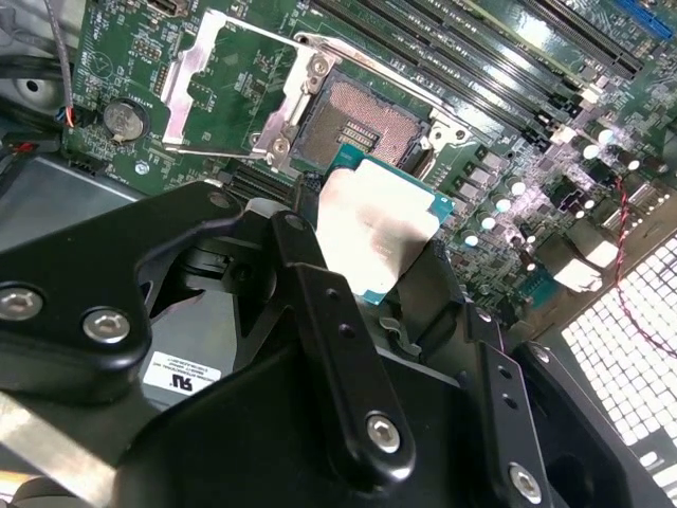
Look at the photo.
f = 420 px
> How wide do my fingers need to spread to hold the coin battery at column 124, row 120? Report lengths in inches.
~0.9 inches.
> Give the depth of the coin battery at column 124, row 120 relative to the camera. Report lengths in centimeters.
~21.7 centimeters.
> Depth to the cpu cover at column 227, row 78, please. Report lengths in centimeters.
~21.1 centimeters.
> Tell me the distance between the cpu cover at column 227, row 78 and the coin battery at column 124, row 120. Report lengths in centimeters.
~5.9 centimeters.
